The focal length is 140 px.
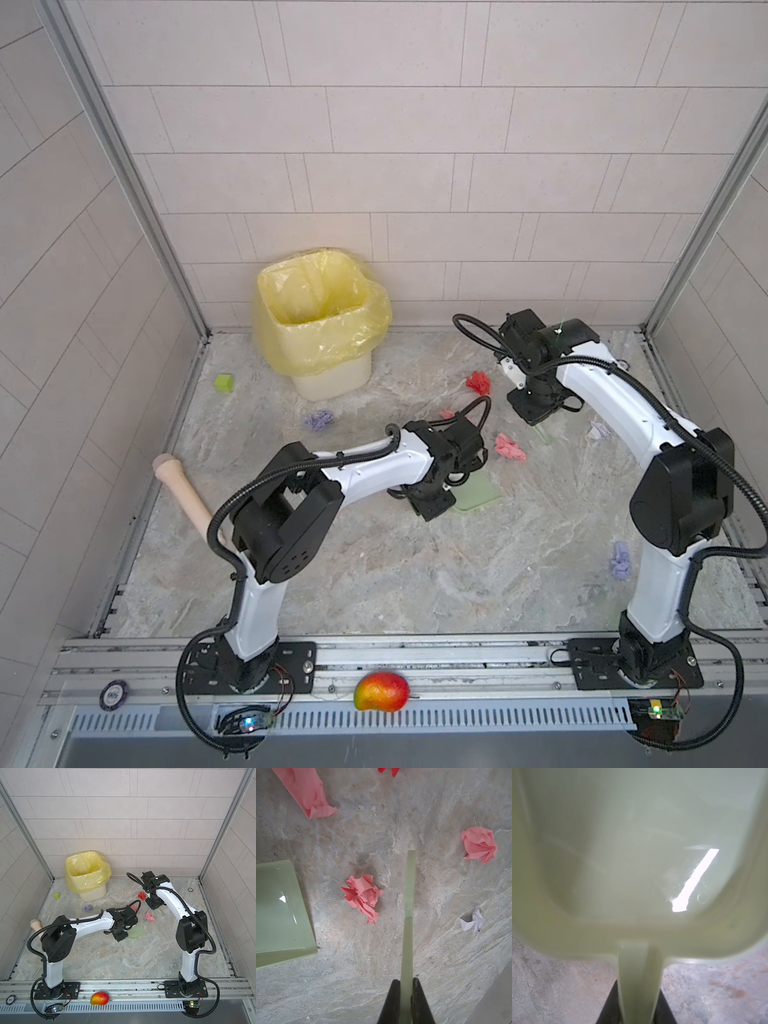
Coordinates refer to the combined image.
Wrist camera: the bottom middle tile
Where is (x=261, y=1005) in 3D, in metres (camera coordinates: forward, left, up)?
(0.249, 0.197, -0.167)

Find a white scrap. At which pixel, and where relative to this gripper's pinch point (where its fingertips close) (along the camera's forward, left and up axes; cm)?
(473,922), offset (15.9, -15.9, 1.0)

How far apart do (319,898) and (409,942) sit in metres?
0.162

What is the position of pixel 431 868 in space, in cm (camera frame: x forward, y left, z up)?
(22.6, -7.7, 4.0)

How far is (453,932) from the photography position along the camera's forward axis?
0.265 m

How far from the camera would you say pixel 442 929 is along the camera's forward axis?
0.851 ft

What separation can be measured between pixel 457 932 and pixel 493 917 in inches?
3.34

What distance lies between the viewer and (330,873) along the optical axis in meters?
0.211

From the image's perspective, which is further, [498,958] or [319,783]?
[498,958]

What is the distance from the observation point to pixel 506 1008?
0.328 m

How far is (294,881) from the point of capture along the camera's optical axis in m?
0.208

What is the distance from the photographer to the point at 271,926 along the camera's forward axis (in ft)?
0.719

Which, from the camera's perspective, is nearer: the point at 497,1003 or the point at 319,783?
the point at 319,783

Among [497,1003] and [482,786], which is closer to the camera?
[482,786]

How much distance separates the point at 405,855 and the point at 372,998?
26.0cm

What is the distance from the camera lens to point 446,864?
0.747ft

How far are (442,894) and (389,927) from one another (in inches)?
4.19

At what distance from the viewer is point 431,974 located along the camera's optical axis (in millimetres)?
285
